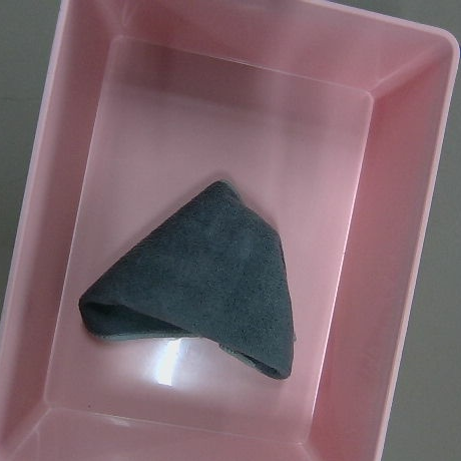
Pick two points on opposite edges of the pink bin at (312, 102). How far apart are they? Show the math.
Actual size ≈ 24.5 cm
Edges: (21, 216), (411, 289)
Apparent size = √((411 - 21)² + (289 - 216)²) = 397 px
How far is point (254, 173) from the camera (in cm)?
38.8
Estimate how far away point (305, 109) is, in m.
0.389
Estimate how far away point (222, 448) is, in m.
0.372
